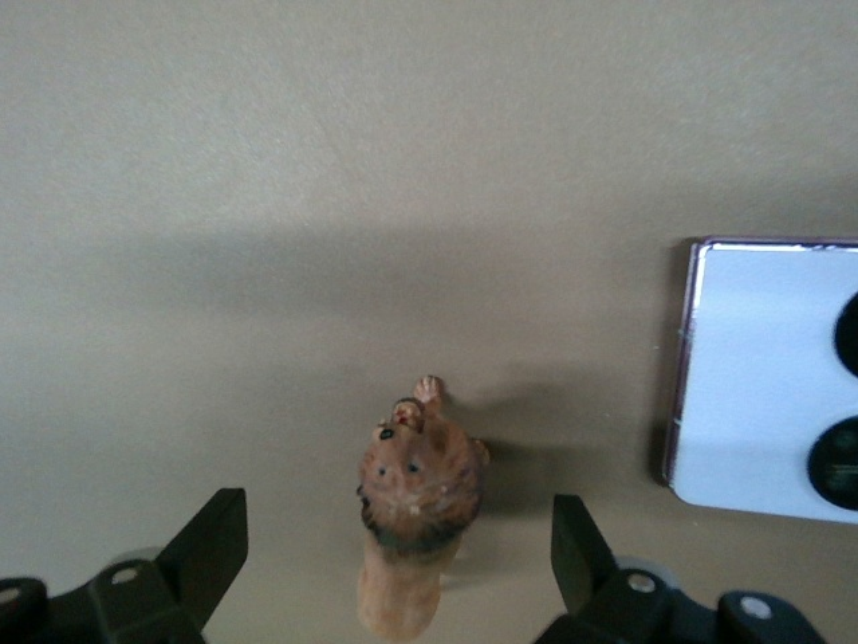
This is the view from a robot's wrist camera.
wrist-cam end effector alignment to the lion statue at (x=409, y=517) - right 0.2 inches / up 0.8 inches
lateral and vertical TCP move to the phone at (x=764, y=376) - right 4.1 inches / up 2.0 inches
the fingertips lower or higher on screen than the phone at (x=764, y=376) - lower
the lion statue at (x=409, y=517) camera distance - 4.8 inches
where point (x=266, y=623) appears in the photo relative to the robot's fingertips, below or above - below
